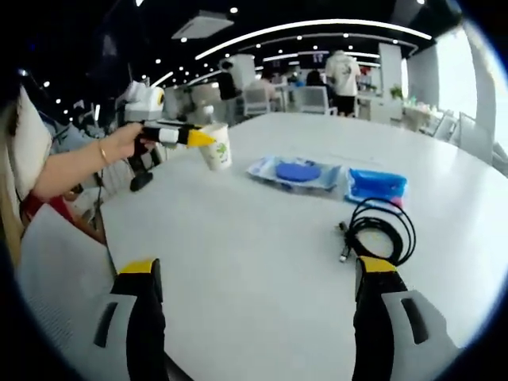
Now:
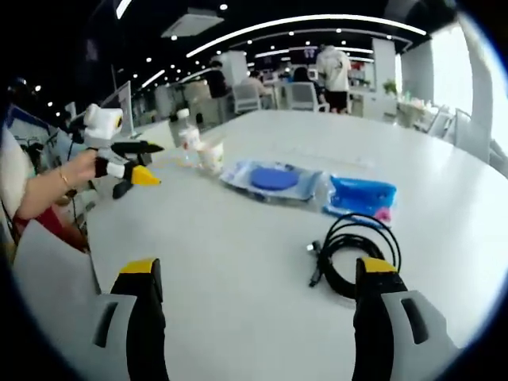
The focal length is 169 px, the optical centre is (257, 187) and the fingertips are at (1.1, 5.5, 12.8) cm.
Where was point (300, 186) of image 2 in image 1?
[323, 178]
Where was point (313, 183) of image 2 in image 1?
[335, 175]
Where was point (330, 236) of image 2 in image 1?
[354, 218]
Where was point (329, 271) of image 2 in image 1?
[358, 247]
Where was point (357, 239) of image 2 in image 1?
[375, 221]
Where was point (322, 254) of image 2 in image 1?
[349, 233]
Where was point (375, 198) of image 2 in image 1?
[387, 188]
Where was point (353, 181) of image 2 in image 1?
[369, 173]
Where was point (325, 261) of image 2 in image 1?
[353, 238]
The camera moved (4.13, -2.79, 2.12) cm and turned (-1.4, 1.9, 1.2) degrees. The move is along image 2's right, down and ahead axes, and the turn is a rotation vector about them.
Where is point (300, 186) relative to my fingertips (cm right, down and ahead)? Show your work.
Match in image 1: (323, 178)
Lens distortion: too large to triangulate
Depth by eye ~ 32.1 cm
Right of the camera ~ 8.4 cm
Down from the camera ~ -0.1 cm
Offset = (right, down, depth) - fingertips = (8.4, -0.1, 32.1) - (1.1, 5.5, 12.8) = (7.3, -5.6, 19.3) cm
Between the fingers? no
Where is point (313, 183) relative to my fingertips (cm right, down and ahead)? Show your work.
Match in image 1: (335, 175)
Lens distortion: too large to triangulate
Depth by eye ~ 29.3 cm
Right of the camera ~ 10.2 cm
Down from the camera ~ -0.7 cm
Offset = (right, down, depth) - fingertips = (10.2, -0.7, 29.3) - (1.1, 5.5, 12.8) = (9.1, -6.2, 16.5) cm
Between the fingers? no
